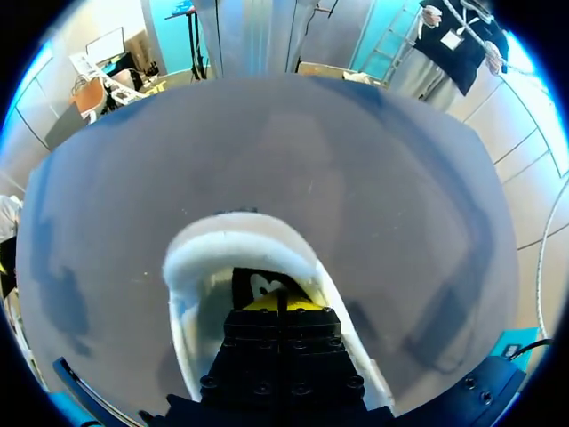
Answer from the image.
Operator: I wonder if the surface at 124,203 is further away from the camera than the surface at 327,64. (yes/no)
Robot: No
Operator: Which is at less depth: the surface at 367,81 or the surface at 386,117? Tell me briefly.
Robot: I'd say the surface at 386,117.
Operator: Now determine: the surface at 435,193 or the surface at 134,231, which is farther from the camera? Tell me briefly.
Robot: The surface at 435,193 is more distant.
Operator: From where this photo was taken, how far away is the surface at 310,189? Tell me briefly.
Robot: 189 mm, roughly.
